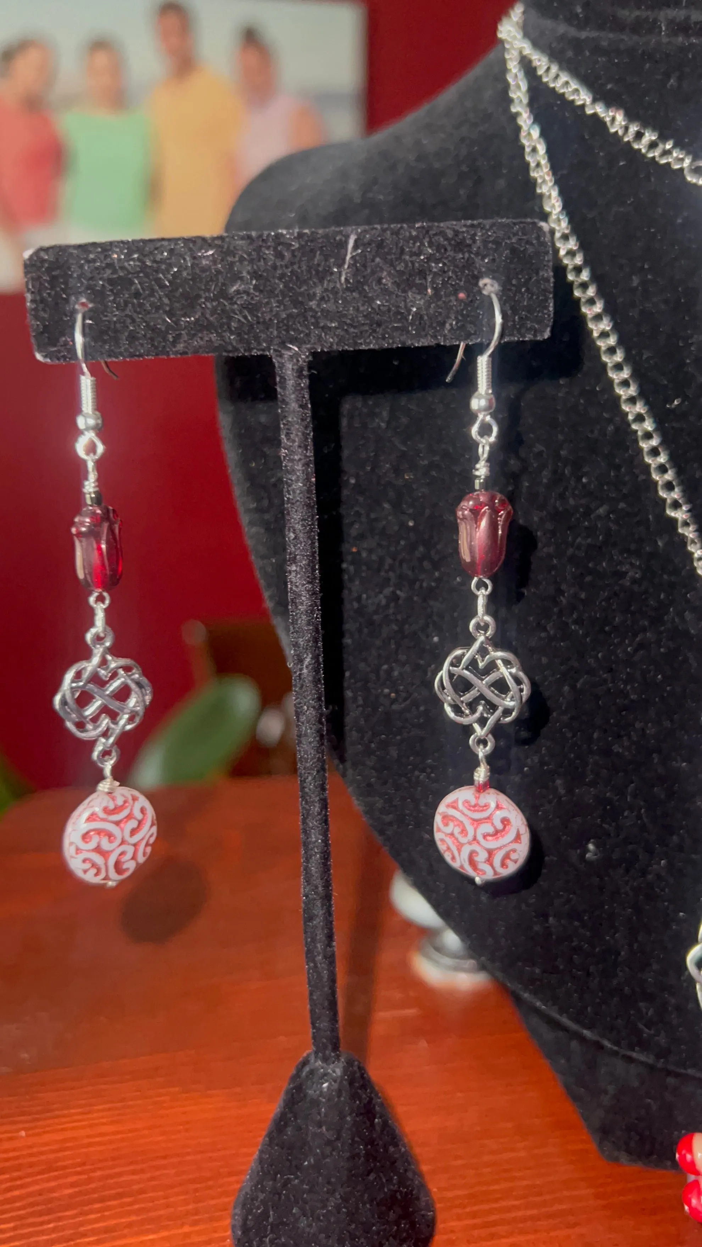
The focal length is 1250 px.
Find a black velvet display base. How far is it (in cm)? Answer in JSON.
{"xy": [325, 303], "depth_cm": 14.4}
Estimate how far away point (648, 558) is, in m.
0.173
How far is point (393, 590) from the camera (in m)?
0.173
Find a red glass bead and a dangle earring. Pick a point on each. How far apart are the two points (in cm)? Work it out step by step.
Red glass bead: pixel (482, 531), depth ~ 15.4 cm
Dangle earring: pixel (479, 662), depth ~ 16.7 cm
Offset in the image plane ~ 1.7 cm
Depth offset = 16.7 - 15.4 = 1.3 cm
Distance = sqrt(offset in the image plane**2 + depth offset**2) = sqrt(1.7**2 + 1.3**2) = 2.1 cm
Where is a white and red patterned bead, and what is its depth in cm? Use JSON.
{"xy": [109, 836], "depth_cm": 16.5}
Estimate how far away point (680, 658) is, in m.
0.173
